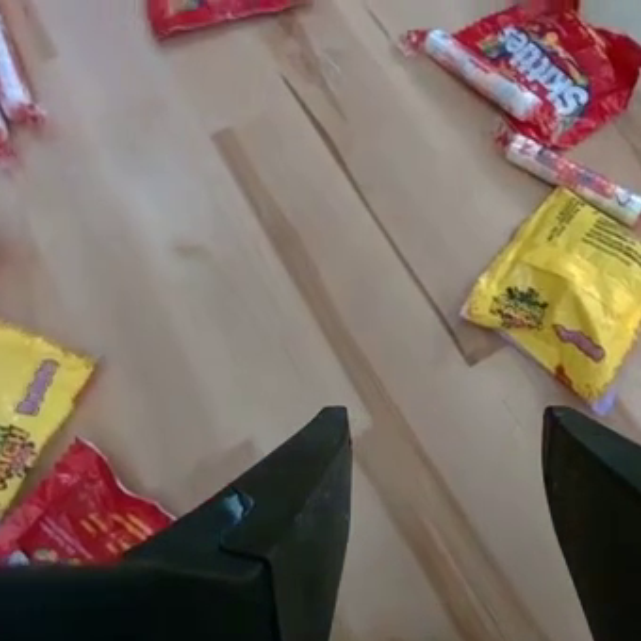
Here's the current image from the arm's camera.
Depth estimate for the yellow sour-candy packet near <572, 285>, please.
about 0.233 metres
How wide does the yellow sour-candy packet near <572, 285> measure?
about 0.063 metres
What's the 3D distance the yellow sour-candy packet near <572, 285> to the red packet near <82, 519>?
about 0.200 metres
Where along the depth axis is the red packet near <82, 519>, counting from the camera?
about 0.220 metres
